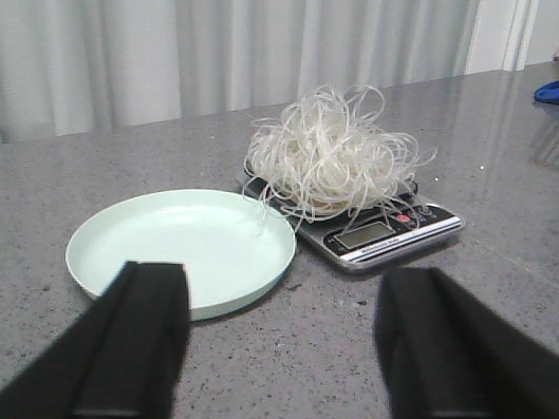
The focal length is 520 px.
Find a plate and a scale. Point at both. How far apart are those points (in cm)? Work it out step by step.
Plate: at (234, 244), depth ≈ 46.0 cm
Scale: at (382, 239), depth ≈ 44.6 cm
Difference across the image ≈ 12.9 cm
Depth difference = 46.0 − 44.6 = 1.4 cm
Total distance = √(difference across the image² + depth difference²) = √(12.9² + 1.4²) = 13.0 cm
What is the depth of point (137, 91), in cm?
76.3
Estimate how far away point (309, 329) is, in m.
0.367
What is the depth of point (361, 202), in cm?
43.0
